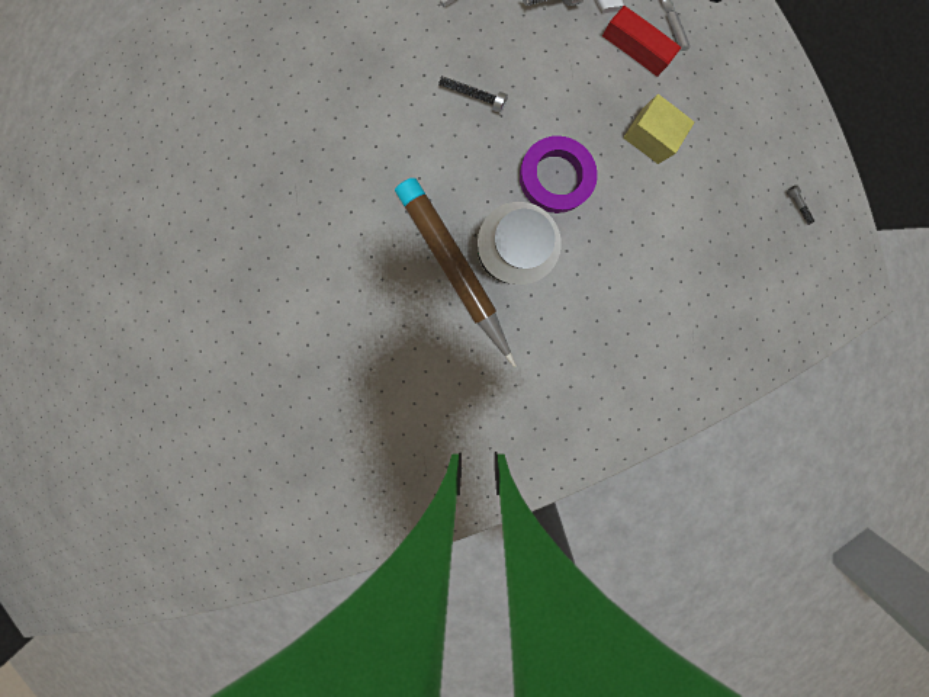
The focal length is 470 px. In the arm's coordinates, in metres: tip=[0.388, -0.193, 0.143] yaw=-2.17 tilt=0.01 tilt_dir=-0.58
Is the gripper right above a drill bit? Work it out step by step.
Drill bit: at (675, 25)
Going straight down, the gripper lands at: (477, 369)
Error right in the picture: about 0.161 m
Error up in the picture: about 0.276 m
Picture right, in the arm's axes = (cos(yaw), sin(yaw)) = (cos(-2.17), sin(-2.17)) = (-0.564, -0.826)
Picture up, in the arm's axes = (-sin(yaw), cos(yaw)) = (0.826, -0.564)
Move = error right * picture right + error up * picture up = 0.161 * (-0.564, -0.826) + 0.276 * (0.826, -0.564) = (0.137, -0.289) m
Goal = tip + move = (0.388, -0.193) + (0.137, -0.289) = (0.525, -0.482) m
Distance to move = sqrt(0.137^2 + (-0.289)^2) = 0.320 m
Lined up (within 0.02 m)? 0.320 >= 0.02, so no
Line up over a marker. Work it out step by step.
Marker: at (452, 262)
Going straight down, the gripper lands at: (477, 369)
Error right in the picture: about -0.017 m
Error up in the picture: about 0.076 m
Picture right, in the arm's axes = (cos(yaw), sin(yaw)) = (cos(-2.17), sin(-2.17)) = (-0.564, -0.826)
Picture up, in the arm's axes = (-sin(yaw), cos(yaw)) = (0.826, -0.564)
Move = error right * picture right + error up * picture up = -0.017 * (-0.564, -0.826) + 0.076 * (0.826, -0.564) = (0.072, -0.029) m
Goal = tip + move = (0.388, -0.193) + (0.072, -0.029) = (0.460, -0.222) m
Distance to move = sqrt(0.072^2 + (-0.029)^2) = 0.078 m
Lined up to begin with (within 0.02 m)? 0.078 >= 0.02, so no
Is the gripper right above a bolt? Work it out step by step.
Bolt: at (476, 93)
Going straight down, the gripper lands at: (477, 369)
Error right in the picture: about 0.001 m
Error up in the picture: about 0.198 m
Picture right, in the arm's axes = (cos(yaw), sin(yaw)) = (cos(-2.17), sin(-2.17)) = (-0.564, -0.826)
Picture up, in the arm's axes = (-sin(yaw), cos(yaw)) = (0.826, -0.564)
Move = error right * picture right + error up * picture up = 0.001 * (-0.564, -0.826) + 0.198 * (0.826, -0.564) = (0.163, -0.112) m
Goal = tip + move = (0.388, -0.193) + (0.163, -0.112) = (0.551, -0.305) m
Distance to move = sqrt(0.163^2 + (-0.112)^2) = 0.198 m
Lined up (within 0.02 m)? 0.198 >= 0.02, so no
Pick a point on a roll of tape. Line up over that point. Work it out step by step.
Roll of tape: at (569, 154)
Going straight down, the gripper lands at: (477, 369)
Error right in the picture: about 0.065 m
Error up in the picture: about 0.152 m
Picture right, in the arm's axes = (cos(yaw), sin(yaw)) = (cos(-2.17), sin(-2.17)) = (-0.564, -0.826)
Picture up, in the arm's axes = (-sin(yaw), cos(yaw)) = (0.826, -0.564)
Move = error right * picture right + error up * picture up = 0.065 * (-0.564, -0.826) + 0.152 * (0.826, -0.564) = (0.089, -0.139) m
Goal = tip + move = (0.388, -0.193) + (0.089, -0.139) = (0.477, -0.332) m
Distance to move = sqrt(0.089^2 + (-0.139)^2) = 0.165 m
Lined up to begin with (within 0.02 m)? 0.165 >= 0.02, so no
